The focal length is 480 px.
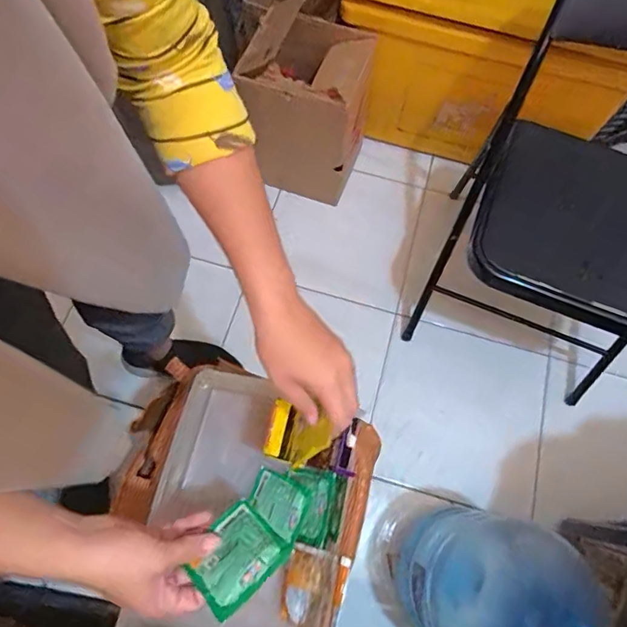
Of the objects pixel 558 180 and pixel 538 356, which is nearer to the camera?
pixel 558 180

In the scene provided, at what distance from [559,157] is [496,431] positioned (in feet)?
2.090

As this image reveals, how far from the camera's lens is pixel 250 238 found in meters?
0.390

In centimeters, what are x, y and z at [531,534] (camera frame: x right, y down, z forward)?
(36.4, 36.6, 81.2)

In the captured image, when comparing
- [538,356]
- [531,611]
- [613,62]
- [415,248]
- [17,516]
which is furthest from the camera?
[415,248]

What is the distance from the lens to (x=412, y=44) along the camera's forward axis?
3.499ft

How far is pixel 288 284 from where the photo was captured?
1.307 ft

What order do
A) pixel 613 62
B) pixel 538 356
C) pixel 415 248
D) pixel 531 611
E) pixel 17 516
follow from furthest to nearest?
pixel 415 248
pixel 538 356
pixel 613 62
pixel 531 611
pixel 17 516

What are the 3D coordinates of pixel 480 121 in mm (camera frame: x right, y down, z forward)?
(430, -497, 1196)

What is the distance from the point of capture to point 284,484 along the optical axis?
0.560m

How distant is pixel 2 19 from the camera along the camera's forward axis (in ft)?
0.623

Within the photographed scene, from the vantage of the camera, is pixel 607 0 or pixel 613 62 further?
pixel 613 62

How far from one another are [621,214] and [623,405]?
488mm

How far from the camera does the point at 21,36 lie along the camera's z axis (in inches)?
7.91

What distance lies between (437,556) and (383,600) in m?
0.209

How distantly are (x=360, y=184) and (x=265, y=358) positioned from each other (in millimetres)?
1115

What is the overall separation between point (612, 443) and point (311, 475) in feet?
3.081

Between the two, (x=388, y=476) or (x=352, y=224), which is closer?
(x=388, y=476)

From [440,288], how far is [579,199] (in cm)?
34.8

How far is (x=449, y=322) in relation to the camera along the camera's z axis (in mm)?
1241

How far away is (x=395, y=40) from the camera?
107.4 cm

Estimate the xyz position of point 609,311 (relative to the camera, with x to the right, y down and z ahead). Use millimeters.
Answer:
(499, -5, 798)

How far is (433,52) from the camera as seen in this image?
41.89 inches
